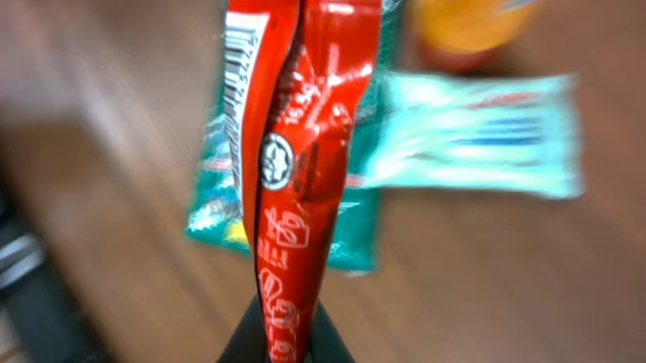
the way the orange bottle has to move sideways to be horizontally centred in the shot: left.
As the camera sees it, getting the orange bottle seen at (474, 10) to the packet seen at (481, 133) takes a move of 0.029 m right, 0.058 m down and 0.046 m forward.
